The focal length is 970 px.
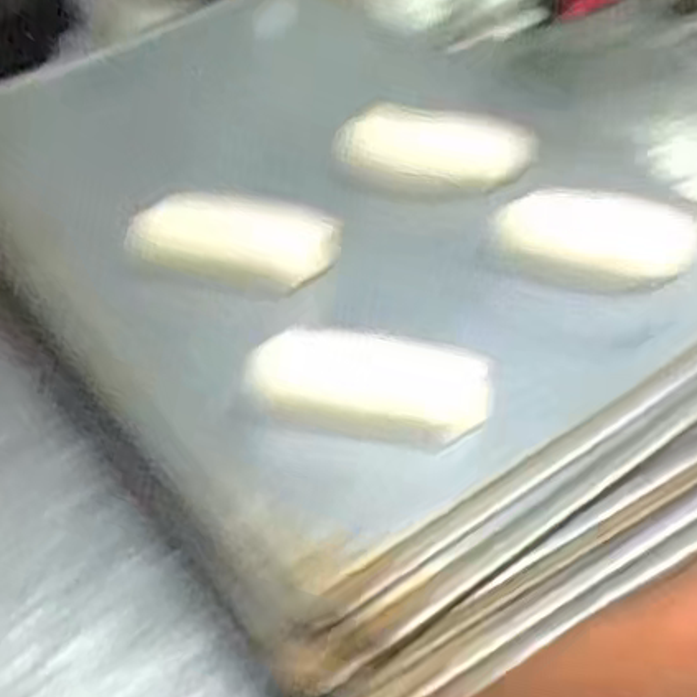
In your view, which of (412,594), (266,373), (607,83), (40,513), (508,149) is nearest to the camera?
(412,594)

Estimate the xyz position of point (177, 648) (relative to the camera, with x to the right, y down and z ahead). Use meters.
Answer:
(-0.080, 0.139, 0.448)

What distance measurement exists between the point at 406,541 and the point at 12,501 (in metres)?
0.218

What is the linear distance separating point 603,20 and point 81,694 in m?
0.656

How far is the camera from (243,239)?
1.658 feet

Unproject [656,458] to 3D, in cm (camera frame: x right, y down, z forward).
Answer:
(14.1, 5.1, 45.3)

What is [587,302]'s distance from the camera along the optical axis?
1.647 feet

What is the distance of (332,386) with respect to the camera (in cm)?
44.3

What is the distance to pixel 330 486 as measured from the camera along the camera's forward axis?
44.7cm

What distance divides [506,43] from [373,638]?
59.2 centimetres

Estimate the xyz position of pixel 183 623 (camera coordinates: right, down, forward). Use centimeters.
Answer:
(-7.8, 13.0, 45.5)

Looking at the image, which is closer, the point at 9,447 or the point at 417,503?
the point at 417,503

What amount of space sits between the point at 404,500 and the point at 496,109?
22.05 inches

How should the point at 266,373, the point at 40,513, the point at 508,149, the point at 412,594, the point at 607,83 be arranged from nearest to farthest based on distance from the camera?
1. the point at 412,594
2. the point at 266,373
3. the point at 40,513
4. the point at 508,149
5. the point at 607,83

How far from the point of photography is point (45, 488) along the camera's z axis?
0.499 metres

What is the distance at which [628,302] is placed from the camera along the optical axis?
0.501m

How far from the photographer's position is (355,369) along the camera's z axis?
1.463 feet

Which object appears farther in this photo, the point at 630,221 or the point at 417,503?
the point at 630,221

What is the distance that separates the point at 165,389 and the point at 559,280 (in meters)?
0.208

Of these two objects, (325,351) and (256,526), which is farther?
(325,351)

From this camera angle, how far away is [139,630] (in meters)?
0.453

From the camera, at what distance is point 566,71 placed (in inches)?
33.27

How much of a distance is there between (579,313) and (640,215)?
2.42 inches
